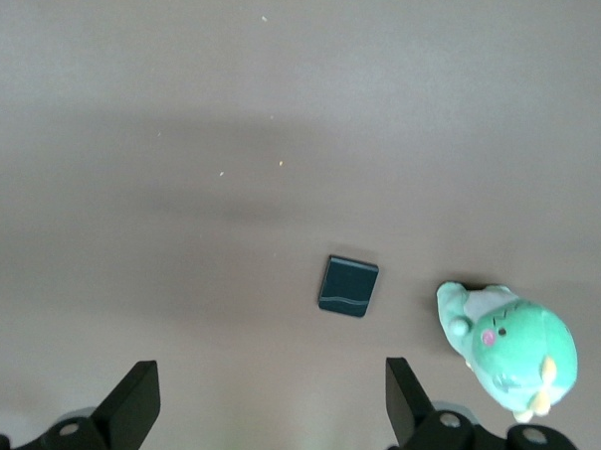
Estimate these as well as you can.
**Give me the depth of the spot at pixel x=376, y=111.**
roughly 19.4 in

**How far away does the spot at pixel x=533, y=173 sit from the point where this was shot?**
roughly 19.9 in

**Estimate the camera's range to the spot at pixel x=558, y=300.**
roughly 22.0 in

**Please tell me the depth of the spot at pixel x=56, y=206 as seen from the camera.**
roughly 21.8 in

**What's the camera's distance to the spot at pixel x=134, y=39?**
roughly 19.0 in

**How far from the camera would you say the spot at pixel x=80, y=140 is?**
roughly 20.7 in

